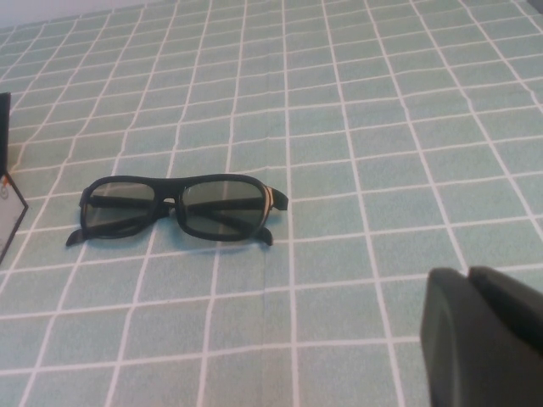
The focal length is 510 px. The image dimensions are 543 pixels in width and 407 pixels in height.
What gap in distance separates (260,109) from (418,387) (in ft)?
0.981

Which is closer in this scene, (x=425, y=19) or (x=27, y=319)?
(x=27, y=319)

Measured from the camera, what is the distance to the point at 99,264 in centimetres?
34.9

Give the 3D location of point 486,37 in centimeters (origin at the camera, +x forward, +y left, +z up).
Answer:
(51.2, -21.4, 17.4)

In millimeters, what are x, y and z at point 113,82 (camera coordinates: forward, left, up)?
(573, 173, 146)

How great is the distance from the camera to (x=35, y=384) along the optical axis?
11.19 inches

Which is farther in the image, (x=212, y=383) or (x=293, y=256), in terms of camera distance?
(x=293, y=256)

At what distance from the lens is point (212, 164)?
0.419 metres

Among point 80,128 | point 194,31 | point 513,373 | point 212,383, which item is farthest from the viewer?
point 194,31

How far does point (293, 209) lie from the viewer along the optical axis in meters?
0.362

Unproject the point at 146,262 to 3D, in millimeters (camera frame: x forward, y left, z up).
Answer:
(343, 82, -32)

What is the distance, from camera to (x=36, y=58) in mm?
674

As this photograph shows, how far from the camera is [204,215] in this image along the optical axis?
361mm

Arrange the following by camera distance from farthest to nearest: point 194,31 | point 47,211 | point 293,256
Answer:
1. point 194,31
2. point 47,211
3. point 293,256

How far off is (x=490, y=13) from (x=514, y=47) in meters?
0.083

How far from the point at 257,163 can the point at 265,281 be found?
0.414ft

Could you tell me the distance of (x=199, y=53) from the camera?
59.4cm

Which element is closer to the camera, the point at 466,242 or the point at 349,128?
the point at 466,242

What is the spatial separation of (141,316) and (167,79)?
0.325 metres

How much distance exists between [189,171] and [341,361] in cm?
21.3

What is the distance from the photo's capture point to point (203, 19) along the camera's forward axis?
677 mm

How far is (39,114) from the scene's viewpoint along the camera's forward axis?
0.544m

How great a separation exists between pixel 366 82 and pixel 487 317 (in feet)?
1.371
